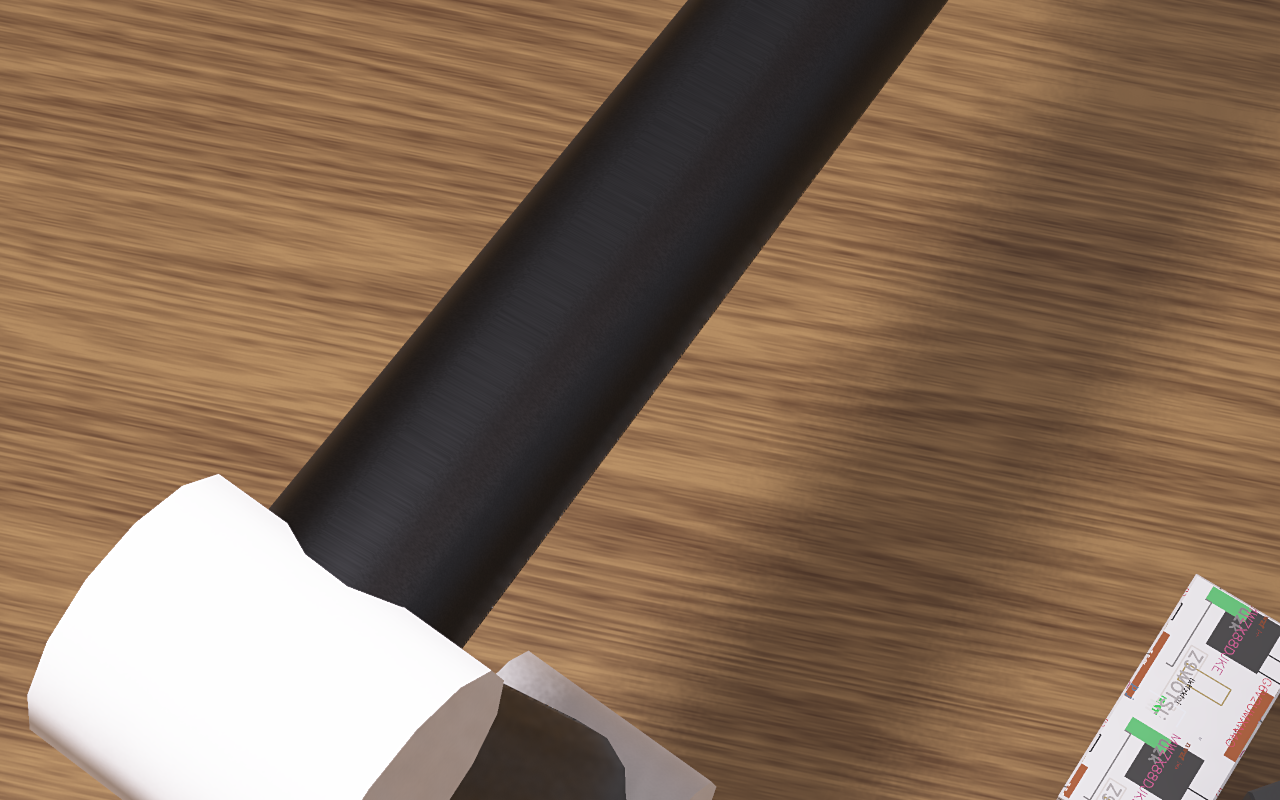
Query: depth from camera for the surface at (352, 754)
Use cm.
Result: Estimated at 56.5cm.
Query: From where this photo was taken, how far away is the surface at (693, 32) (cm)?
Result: I'd estimate 68.6cm.
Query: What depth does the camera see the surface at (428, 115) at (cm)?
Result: Roughly 121.7cm from the viewpoint.
